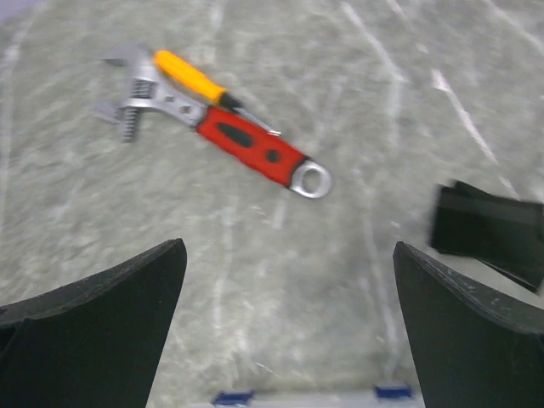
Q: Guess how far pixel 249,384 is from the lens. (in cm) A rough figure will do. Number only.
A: 31
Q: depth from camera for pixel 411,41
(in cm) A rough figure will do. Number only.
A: 33
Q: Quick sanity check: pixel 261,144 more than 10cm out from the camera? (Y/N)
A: Y
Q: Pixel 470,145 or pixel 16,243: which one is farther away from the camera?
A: pixel 16,243
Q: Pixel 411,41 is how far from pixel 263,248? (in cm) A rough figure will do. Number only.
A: 24
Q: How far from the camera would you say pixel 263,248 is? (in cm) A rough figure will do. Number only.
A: 32
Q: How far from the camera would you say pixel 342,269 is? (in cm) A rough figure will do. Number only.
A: 31
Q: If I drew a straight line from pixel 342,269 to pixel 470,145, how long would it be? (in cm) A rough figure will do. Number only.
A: 16
